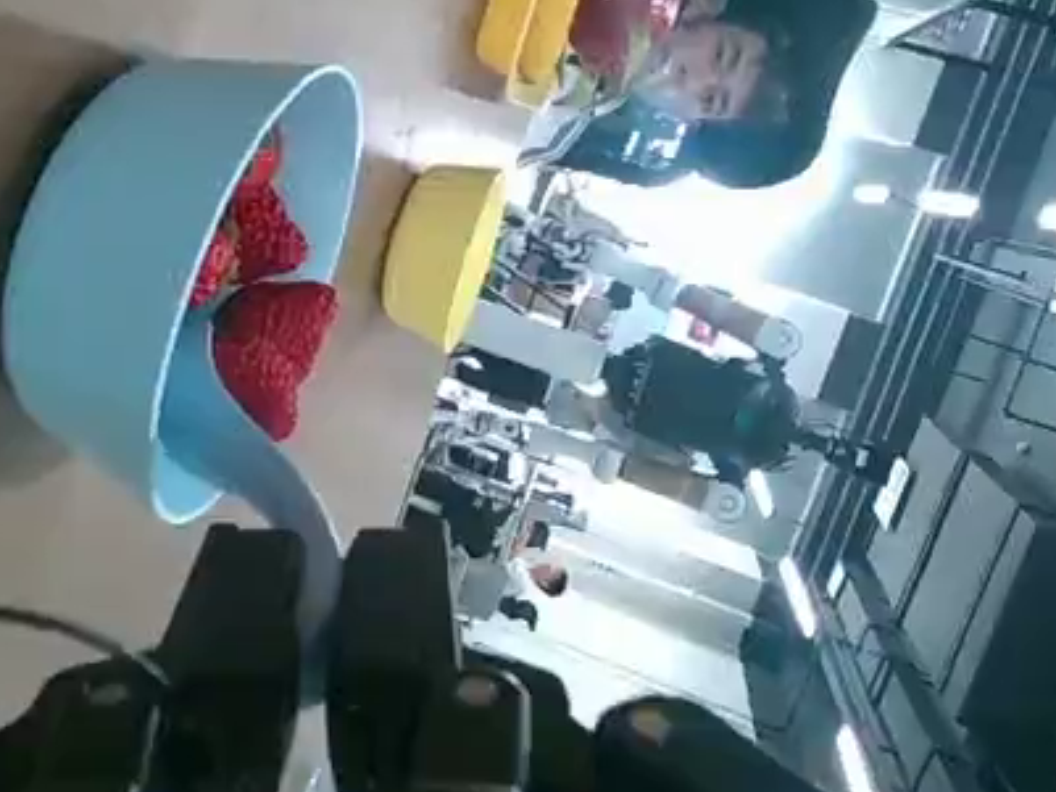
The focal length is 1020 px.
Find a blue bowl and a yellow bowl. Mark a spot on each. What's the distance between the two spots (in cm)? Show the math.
Blue bowl: pixel (135, 188), depth: about 20.5 cm
Yellow bowl: pixel (451, 214), depth: about 57.8 cm
Offset in the image plane: about 8.5 cm
Depth offset = 57.8 - 20.5 = 37.3 cm
Straight-line distance = sqrt(offset in the image plane^2 + depth offset^2) = sqrt(8.5^2 + 37.3^2) = 38.3 cm
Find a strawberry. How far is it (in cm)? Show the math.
Position in the image: (269, 240)
Opposite edges: (259, 187), (276, 274)
Size in the image = sqrt((276 - 259)^2 + (274 - 187)^2) = 89 px
True size: about 2.5 cm
Depth = focal length * true size / size in the image = 1020 * 2.5 / 89 = 28.7 cm
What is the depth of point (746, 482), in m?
2.480
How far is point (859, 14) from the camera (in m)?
1.499
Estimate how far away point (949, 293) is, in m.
6.329
